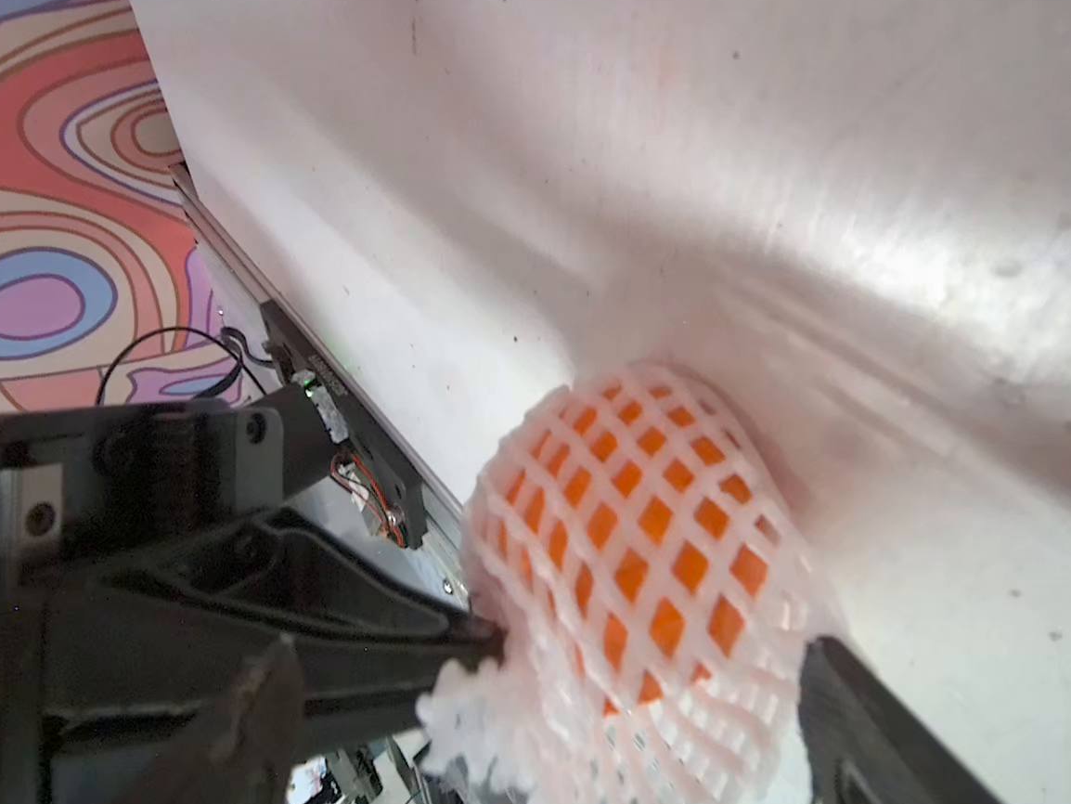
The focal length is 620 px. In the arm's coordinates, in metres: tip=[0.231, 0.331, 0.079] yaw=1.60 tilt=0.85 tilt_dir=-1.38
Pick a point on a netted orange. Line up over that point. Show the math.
Netted orange: at (639, 536)
Spot straight below the gripper: (739, 508)
Offset right in the image ≈ -0.011 m
Offset up in the image ≈ -0.005 m
Image right, in the arm's axes = (cos(yaw), sin(yaw)) = (cos(1.60), sin(1.60)) = (-0.029, 1.000)
Image up, in the arm's axes = (-sin(yaw), cos(yaw)) = (-1.000, -0.029)
Move = offset right × image right + offset up × image up = -0.011 × (-0.029, 1.000) + (-0.005) × (-1.000, -0.029) = (0.005, -0.011) m
Goal = tip + move = (0.231, 0.331) + (0.005, -0.011) = (0.236, 0.320) m
Distance to move = √(0.005² + (-0.011)²) = 0.012 m
Lined up before moving (within 0.02 m)? 0.012 < 0.02, so yes
